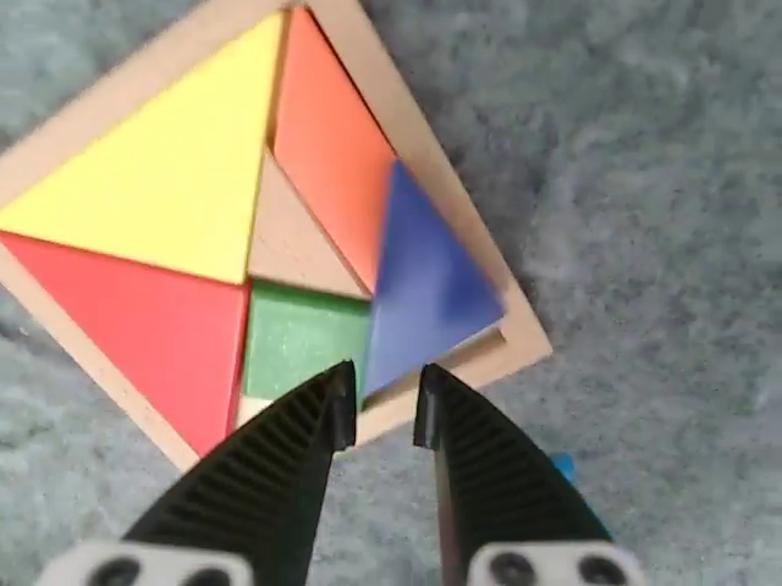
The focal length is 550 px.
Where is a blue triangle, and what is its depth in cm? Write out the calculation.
Pixel: (427, 282)
Endpoints: (376, 277), (498, 294)
Size in the image = √((498 − 376)² + (294 − 277)²) = 123 px
Actual size ≈ 3.4 cm
Depth = focal length × actual size / size in the image = 550 × 3.4 / 123 = 15.2 cm
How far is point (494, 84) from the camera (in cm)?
13.5
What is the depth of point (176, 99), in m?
0.134
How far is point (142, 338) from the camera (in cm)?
16.1
